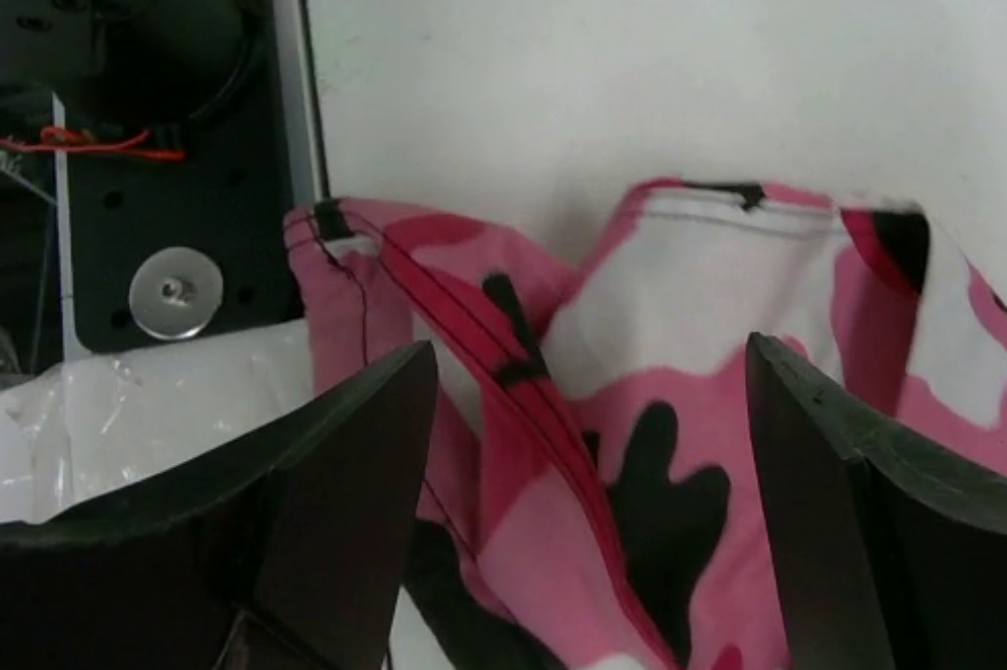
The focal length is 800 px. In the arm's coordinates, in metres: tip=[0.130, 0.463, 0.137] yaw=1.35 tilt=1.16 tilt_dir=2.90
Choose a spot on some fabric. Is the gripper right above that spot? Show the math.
Fabric: pixel (594, 539)
Going straight down, the gripper lands at: (589, 396)
Gap right in the image ~ 0.001 m
Gap up in the image ~ -0.037 m
Image right, in the arm's axes = (cos(yaw), sin(yaw)) = (cos(1.35), sin(1.35)) = (0.219, 0.976)
Image up, in the arm's axes = (-sin(yaw), cos(yaw)) = (-0.976, 0.219)
Move = gap right * image right + gap up * image up = 0.001 * (0.219, 0.976) + (-0.037) * (-0.976, 0.219) = (0.036, -0.007) m
Target = tip + move = (0.130, 0.463) + (0.036, -0.007) = (0.166, 0.456) m
Length of the move = sqrt(0.036**2 + (-0.007)**2) = 0.037 m
Lined up (within 0.02 m)? 0.037 >= 0.02, so no
